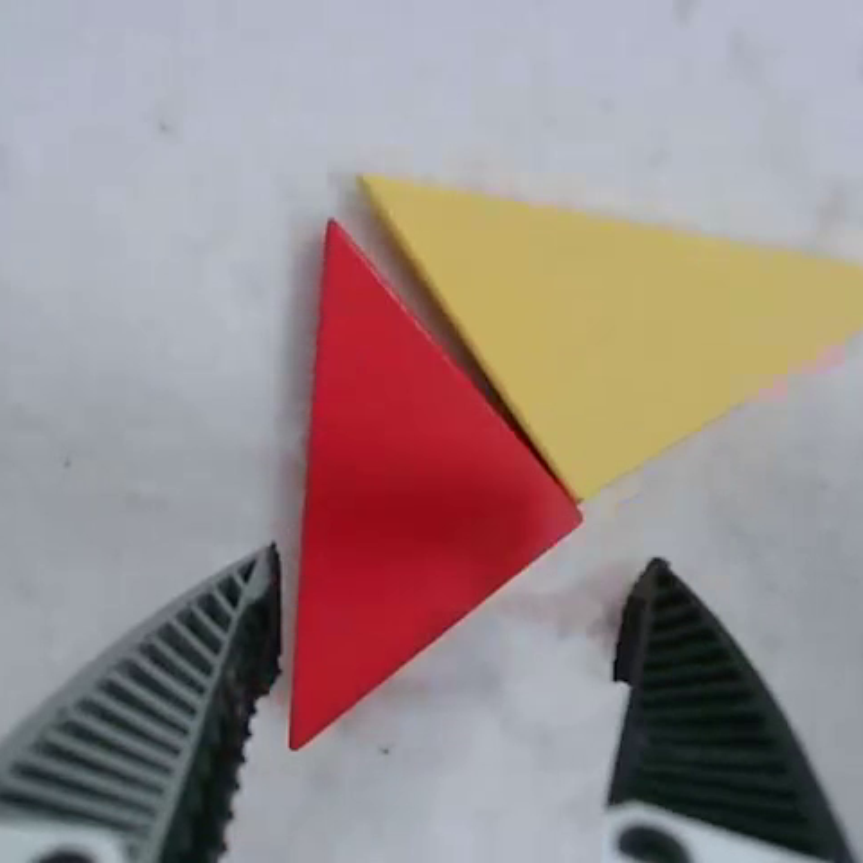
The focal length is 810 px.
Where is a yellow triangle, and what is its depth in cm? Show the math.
Position in the image: (615, 315)
Endpoints: (583, 498), (635, 223)
Apparent span = sqrt((635 - 583)^2 + (498 - 223)^2) = 280 px
True span ≈ 4.5 cm
Depth = focal length * true span / apparent span = 810 * 4.5 / 280 = 13.0 cm
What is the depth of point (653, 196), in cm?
14.0
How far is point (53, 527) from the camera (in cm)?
15.0
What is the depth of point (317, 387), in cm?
13.7
